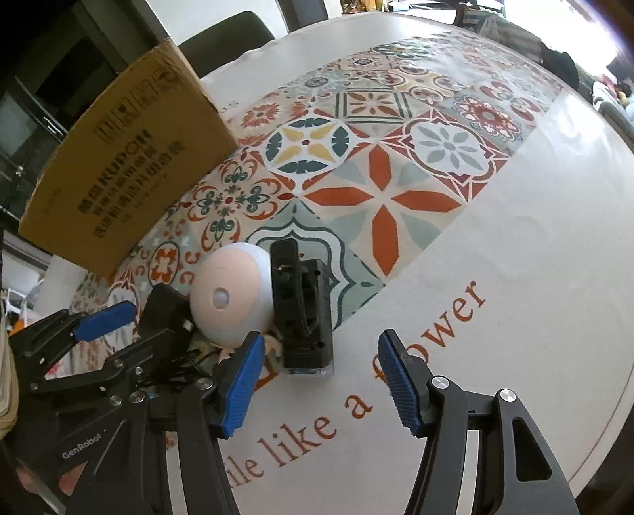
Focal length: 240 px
measured depth of pixel 197,363 ... 16.0 centimetres
shallower of pixel 206,169 and pixel 400,174 ... pixel 400,174
distance camera to pixel 502,319 ... 12.7 centimetres
